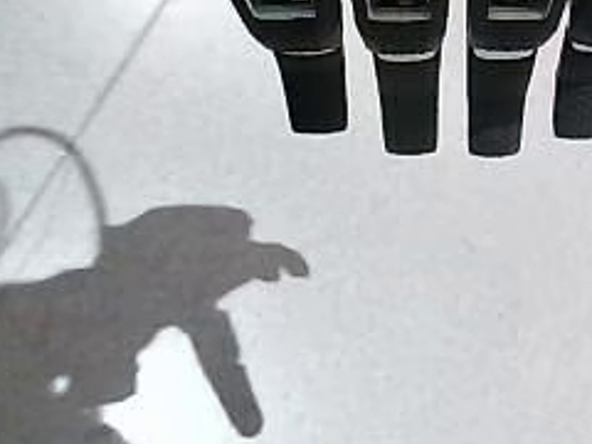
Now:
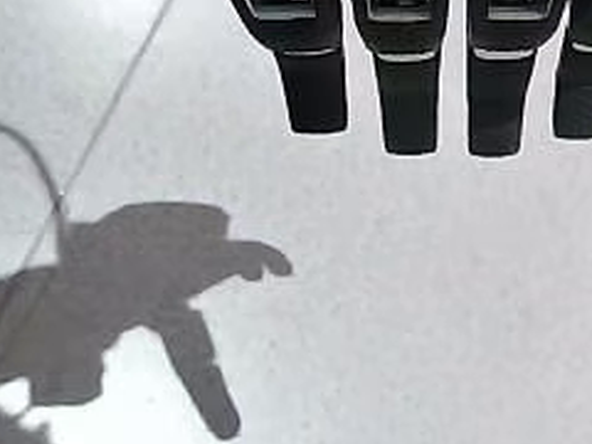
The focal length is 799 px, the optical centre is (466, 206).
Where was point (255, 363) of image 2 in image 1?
[240, 332]
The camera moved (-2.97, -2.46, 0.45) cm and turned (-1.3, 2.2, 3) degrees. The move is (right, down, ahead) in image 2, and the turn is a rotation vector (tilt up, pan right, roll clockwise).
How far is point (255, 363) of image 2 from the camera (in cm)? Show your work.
Same point in image 1: (240, 332)
Lens distortion: small
Corrected for the turn = (240, 332) rotated by (1.3, -2.2, -3) degrees = (214, 327)
Shift in x = 214 - 255 = -41 px
Pixels from centre = 214 - 466 = -252 px
Depth = (focal length · move right - pixels from centre · move ahead) / shift = (799 · (-2.97) - (-252) · 0.45) / (-41) = (-2373.03 - (-113.4)) / (-41) = -2259.63 / (-41) = 55.1 cm
